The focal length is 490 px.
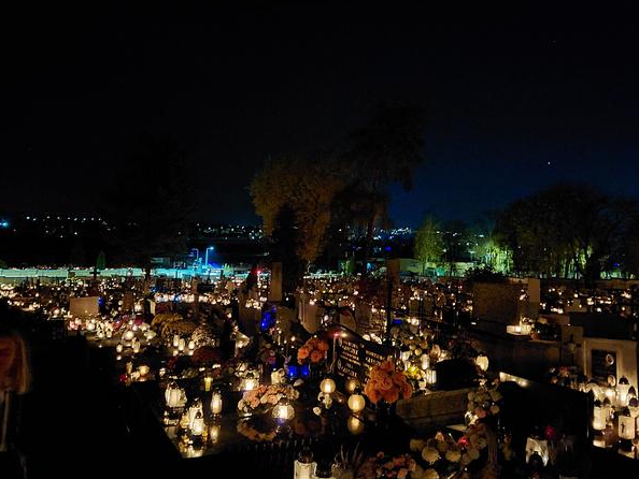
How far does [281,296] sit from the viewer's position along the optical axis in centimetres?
1868

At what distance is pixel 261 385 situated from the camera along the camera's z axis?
854 centimetres

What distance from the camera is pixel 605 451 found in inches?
248

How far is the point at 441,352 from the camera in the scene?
34.1 ft

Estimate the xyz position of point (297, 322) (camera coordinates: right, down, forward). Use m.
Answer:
(-0.65, 2.45, 14.60)

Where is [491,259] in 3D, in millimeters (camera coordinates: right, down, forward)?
(22575, 2622, 64615)

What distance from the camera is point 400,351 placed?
1020 cm

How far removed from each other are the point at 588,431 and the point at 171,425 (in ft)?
18.2

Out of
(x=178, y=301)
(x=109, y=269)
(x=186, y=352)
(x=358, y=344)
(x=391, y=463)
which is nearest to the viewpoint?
(x=391, y=463)

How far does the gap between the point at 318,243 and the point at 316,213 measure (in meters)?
2.23

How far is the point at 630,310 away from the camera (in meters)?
21.1

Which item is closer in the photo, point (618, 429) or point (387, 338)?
point (618, 429)

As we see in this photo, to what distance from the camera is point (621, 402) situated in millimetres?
7591

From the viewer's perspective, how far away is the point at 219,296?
22529 millimetres

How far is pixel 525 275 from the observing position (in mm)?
50873

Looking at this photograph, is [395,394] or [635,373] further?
[635,373]

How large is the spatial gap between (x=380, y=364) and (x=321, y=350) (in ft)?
6.33

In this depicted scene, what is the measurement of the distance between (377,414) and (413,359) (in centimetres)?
344

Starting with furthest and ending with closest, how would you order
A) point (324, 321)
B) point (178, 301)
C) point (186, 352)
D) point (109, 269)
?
point (109, 269) > point (178, 301) > point (324, 321) > point (186, 352)

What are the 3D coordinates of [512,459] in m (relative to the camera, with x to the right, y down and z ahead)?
(2.35, 2.68, 6.03)

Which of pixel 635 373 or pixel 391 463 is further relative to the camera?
pixel 635 373

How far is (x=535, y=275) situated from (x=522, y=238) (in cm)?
465

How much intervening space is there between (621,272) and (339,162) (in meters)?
42.1
